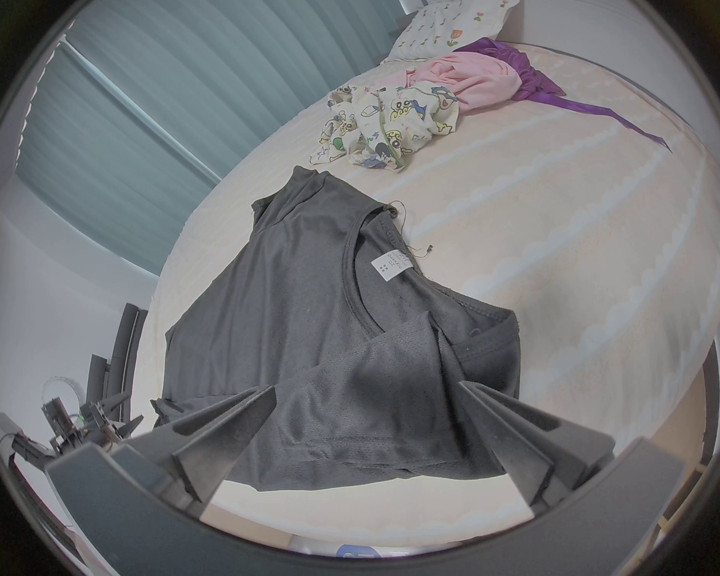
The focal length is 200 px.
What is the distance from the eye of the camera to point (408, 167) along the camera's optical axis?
0.222 meters

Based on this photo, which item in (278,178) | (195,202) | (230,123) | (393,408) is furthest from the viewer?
(195,202)

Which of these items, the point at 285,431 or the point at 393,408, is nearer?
the point at 393,408

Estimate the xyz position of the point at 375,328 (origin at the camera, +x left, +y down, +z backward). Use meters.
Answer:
(-0.013, 0.032, -0.157)

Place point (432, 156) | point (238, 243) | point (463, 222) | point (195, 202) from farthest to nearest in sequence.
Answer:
point (195, 202)
point (238, 243)
point (432, 156)
point (463, 222)

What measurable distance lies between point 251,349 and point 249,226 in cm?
27.8

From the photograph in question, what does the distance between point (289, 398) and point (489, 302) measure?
17.6cm

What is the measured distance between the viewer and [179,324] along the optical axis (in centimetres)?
36.2

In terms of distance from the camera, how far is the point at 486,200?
158mm

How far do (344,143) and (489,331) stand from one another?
1.006ft

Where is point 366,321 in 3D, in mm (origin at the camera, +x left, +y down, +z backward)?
(-5, 27, -162)

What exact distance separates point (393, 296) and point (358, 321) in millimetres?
37

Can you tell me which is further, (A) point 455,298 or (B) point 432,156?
(B) point 432,156

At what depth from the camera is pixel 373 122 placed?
0.213 meters

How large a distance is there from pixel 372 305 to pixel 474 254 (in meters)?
0.094

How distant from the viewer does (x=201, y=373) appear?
23.5 centimetres

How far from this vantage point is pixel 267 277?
0.785 ft

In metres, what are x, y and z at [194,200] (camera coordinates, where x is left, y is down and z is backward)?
(1.394, -0.739, -1.278)

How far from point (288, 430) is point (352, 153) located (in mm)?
348

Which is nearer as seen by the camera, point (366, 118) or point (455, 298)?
point (455, 298)

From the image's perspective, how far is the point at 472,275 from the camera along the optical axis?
14.1 centimetres

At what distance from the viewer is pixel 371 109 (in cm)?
22.4

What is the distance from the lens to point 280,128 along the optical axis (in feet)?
2.731
